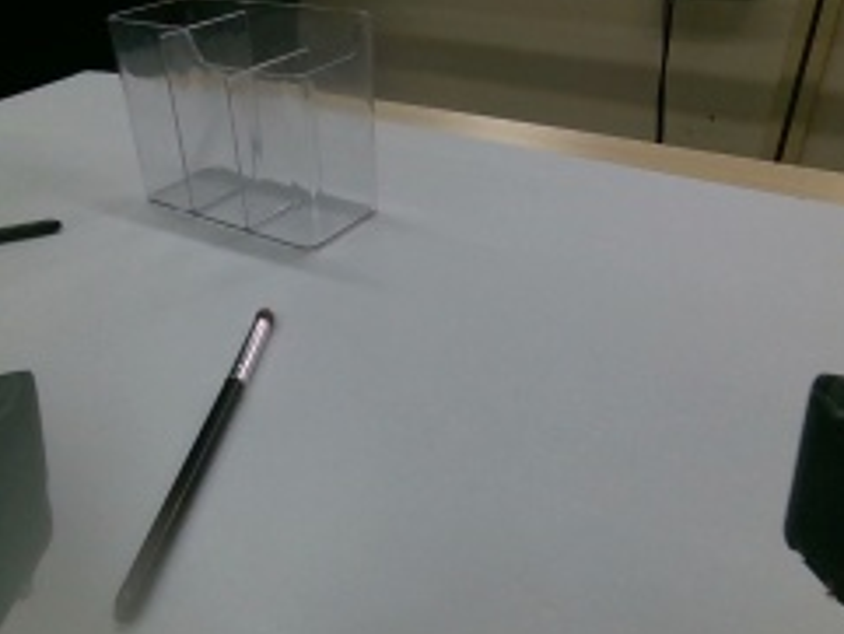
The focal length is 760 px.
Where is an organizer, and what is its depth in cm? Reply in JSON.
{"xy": [246, 75], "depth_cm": 33.9}
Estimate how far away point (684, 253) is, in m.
0.350
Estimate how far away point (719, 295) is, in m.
0.319
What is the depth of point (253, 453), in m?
0.256
